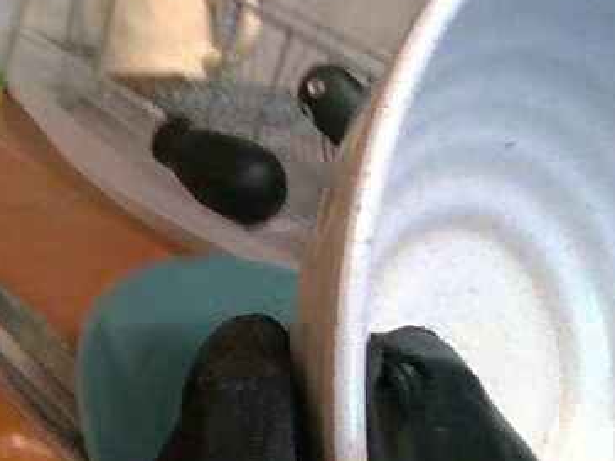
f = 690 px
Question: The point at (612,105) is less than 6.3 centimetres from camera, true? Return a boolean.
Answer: False

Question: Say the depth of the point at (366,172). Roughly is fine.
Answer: 7 centimetres.

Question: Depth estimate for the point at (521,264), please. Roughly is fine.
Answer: 16 centimetres.

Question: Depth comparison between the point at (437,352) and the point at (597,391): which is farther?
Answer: The point at (597,391).

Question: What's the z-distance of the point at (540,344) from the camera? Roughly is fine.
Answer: 16 centimetres.

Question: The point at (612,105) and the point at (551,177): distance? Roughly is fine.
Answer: 2 centimetres.

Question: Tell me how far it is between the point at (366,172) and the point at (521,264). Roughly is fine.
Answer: 10 centimetres.

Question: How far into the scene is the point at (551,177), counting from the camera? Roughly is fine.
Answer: 16 centimetres.

